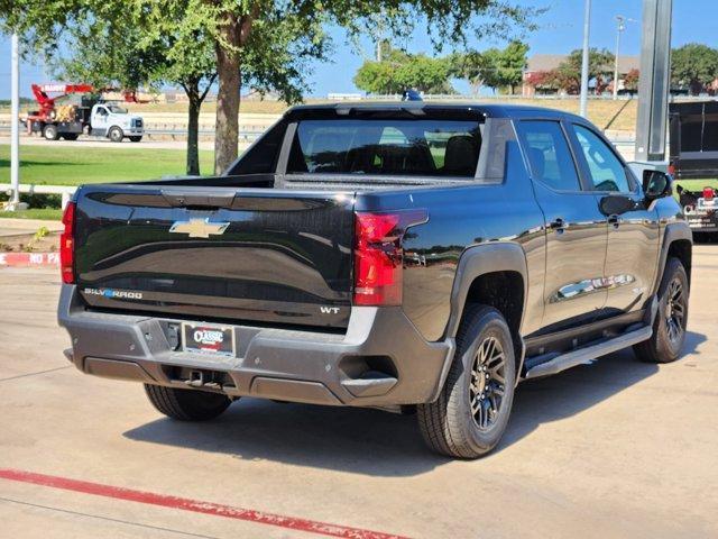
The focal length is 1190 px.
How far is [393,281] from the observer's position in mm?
5500

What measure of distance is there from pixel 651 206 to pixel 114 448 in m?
4.21

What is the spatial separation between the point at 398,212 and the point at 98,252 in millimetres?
1655

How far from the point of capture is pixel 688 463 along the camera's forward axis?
6.34 metres

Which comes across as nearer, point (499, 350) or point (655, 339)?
point (499, 350)

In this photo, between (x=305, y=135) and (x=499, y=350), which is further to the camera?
(x=305, y=135)

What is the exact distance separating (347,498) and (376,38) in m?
13.6

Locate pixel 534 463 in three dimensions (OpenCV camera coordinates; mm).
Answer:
(928, 1023, 6289)

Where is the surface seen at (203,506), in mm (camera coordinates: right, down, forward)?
(-714, 1090, 5469)

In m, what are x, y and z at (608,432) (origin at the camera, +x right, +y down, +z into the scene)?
(1.46, 0.96, 6.97)

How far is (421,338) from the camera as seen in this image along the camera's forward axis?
5691mm

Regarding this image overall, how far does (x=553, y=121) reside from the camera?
24.9 feet

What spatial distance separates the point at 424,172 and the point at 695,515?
8.78ft

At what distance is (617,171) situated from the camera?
8344mm

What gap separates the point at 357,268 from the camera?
215 inches

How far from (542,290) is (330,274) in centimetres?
187

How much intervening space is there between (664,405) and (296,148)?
114 inches

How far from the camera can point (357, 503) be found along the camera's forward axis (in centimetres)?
555

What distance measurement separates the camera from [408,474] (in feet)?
19.9

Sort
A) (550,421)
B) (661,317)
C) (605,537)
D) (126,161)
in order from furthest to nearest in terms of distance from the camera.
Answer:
(126,161)
(661,317)
(550,421)
(605,537)

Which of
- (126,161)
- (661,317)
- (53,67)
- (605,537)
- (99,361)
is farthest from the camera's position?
(126,161)

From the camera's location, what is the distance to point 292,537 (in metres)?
5.05

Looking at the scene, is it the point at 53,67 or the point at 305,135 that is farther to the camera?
the point at 53,67
